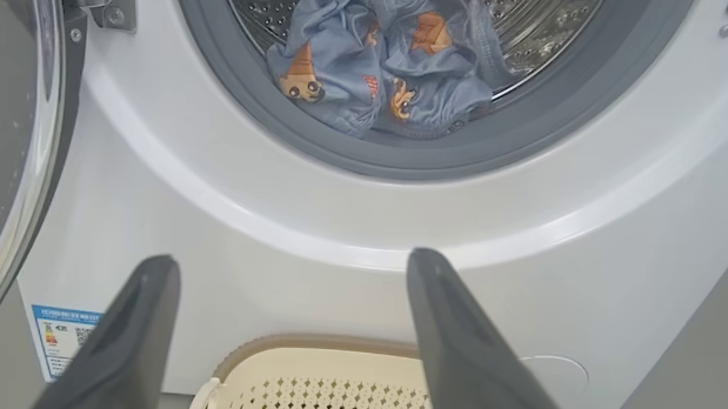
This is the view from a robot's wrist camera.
**Find the depth of the spot at pixel <72, 276>. Use cm.**
45.0 centimeters

**Find the depth of the spot at pixel <559, 46>. Use cm.**
42.0 centimeters

**Find the depth of the spot at pixel <25, 349>. Use cm.**
56.6 centimeters

**Find the depth of the spot at pixel <140, 60>. Use cm.**
35.2 centimeters

**Find the depth of the spot at pixel <555, 206>. Use cm.**
45.2 centimeters

**Find the depth of the spot at pixel <440, 32>. Use cm.**
43.9 centimeters

**What distance is the spot at pixel <513, 17> from the camera at? Use cm.**
44.3 centimeters

